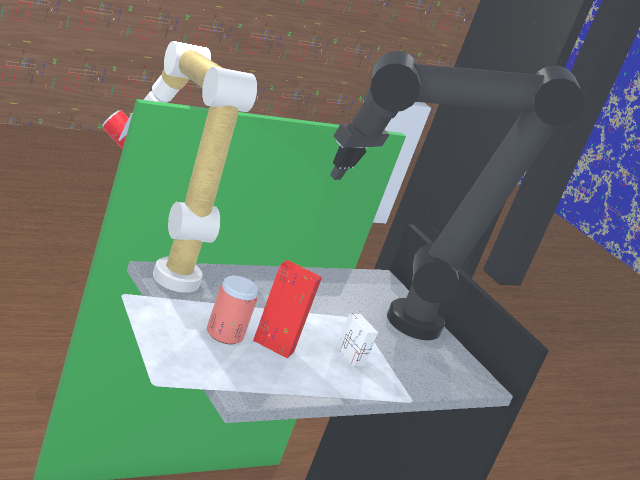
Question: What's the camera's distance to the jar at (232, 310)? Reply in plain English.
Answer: The z-distance from the camera to the jar at (232, 310) is 2.16 m.

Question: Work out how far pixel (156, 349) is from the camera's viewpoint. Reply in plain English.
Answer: Measured from the camera, pixel (156, 349) is 2.10 m away.

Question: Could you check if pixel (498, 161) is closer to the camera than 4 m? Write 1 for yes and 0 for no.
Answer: 1

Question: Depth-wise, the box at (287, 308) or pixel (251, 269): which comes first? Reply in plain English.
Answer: Looking at the box at (287, 308) and pixel (251, 269), the camera sits closer to the box at (287, 308).

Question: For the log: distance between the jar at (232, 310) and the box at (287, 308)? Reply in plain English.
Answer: The Euclidean distance from the jar at (232, 310) to the box at (287, 308) measures 0.11 m.

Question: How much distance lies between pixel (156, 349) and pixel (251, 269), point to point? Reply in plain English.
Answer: In the real scene, pixel (156, 349) and pixel (251, 269) are separated by 0.49 m, point to point.

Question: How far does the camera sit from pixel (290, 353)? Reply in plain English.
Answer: Looking through the camera, pixel (290, 353) is about 2.23 m away.

